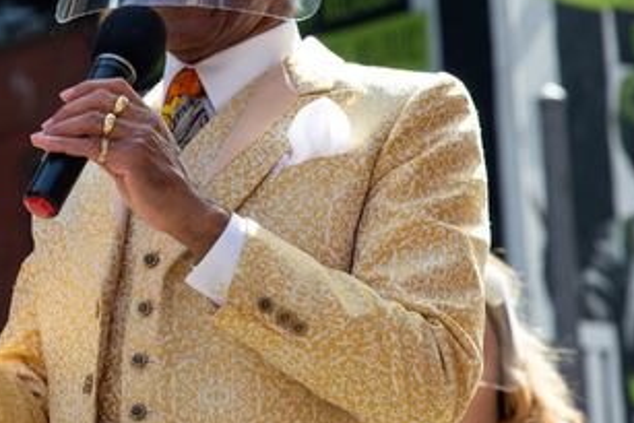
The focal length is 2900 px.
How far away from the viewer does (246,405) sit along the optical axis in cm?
353

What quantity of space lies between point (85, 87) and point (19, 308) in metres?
1.00

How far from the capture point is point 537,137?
24.9 m

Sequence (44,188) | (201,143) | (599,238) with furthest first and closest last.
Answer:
(599,238)
(201,143)
(44,188)

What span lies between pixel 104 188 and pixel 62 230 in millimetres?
98

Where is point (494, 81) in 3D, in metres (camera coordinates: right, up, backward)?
(1.52, 1.11, -24.92)

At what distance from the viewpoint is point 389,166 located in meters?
3.69

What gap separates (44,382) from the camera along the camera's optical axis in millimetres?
4106

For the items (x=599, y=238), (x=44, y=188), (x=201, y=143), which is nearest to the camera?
(x=44, y=188)

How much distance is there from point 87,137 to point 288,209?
1.71 ft

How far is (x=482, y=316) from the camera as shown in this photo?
3.54m

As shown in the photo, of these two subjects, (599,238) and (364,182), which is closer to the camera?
(364,182)

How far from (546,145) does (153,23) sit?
1079 centimetres

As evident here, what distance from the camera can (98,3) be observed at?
3.70 metres

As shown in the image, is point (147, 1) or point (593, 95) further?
point (593, 95)

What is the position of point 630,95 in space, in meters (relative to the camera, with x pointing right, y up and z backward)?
(2.77, 1.02, -25.70)

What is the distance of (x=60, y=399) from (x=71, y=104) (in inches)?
28.3

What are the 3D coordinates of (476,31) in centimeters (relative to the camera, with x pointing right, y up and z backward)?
(138, 156, -2520)

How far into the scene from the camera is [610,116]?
25.4 m

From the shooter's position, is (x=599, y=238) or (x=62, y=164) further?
(x=599, y=238)

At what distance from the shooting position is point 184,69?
13.0 ft

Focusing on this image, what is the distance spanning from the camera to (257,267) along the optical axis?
338 cm

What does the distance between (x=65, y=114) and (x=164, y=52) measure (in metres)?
0.70
